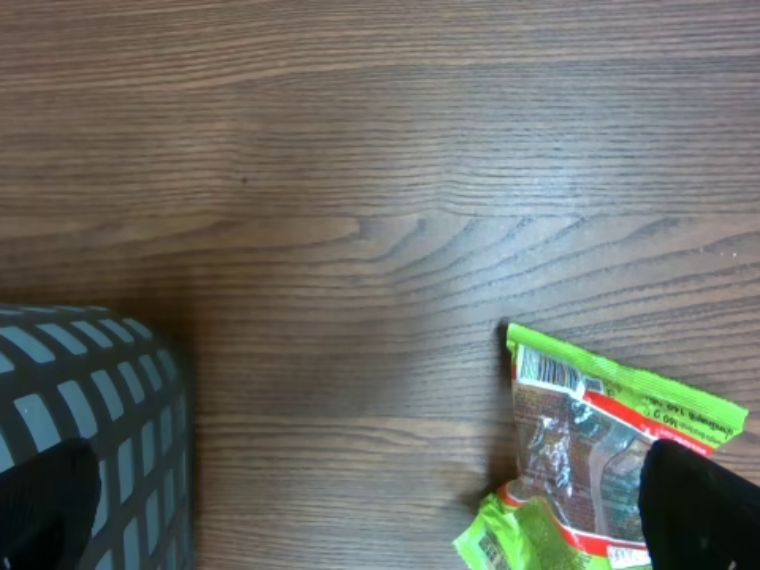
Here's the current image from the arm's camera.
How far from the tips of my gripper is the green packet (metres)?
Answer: 0.221 metres.
